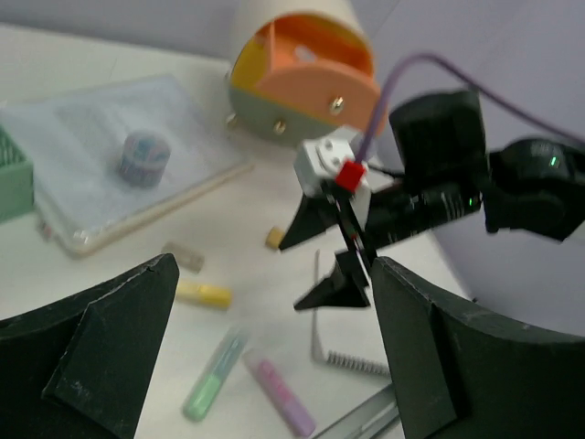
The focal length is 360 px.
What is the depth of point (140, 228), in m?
0.47
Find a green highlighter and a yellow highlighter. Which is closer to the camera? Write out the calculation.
Green highlighter: at (199, 401), depth ~ 38.1 cm
Yellow highlighter: at (204, 294), depth ~ 44.8 cm
Compare the depths: 38.1 < 44.8
Answer: green highlighter
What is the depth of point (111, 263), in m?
0.43
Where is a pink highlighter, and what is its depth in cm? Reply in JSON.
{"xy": [269, 379], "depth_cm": 43.4}
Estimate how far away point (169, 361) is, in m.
0.40
